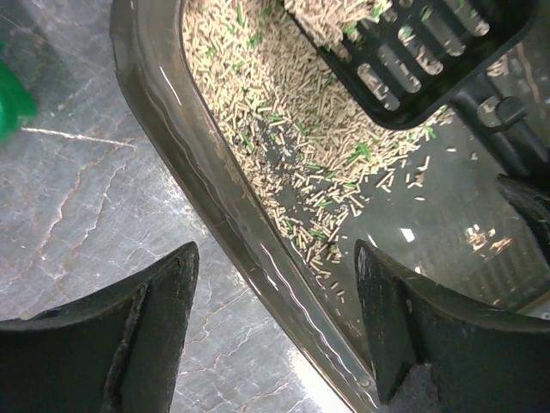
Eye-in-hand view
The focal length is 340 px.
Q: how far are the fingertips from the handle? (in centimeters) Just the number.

14.1

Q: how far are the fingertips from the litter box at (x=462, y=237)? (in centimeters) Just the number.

19.2

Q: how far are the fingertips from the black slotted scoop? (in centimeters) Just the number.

14.3

